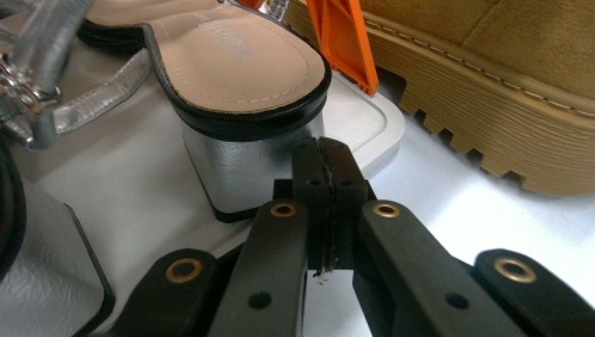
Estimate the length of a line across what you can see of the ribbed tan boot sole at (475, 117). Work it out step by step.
Physical span ≈ 4.0 cm
Edges: (460, 151), (494, 76)
Apparent span = sqrt((494 - 460)^2 + (151 - 76)^2) = 82 px
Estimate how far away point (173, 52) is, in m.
0.093
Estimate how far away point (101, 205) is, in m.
0.124
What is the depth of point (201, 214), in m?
0.124
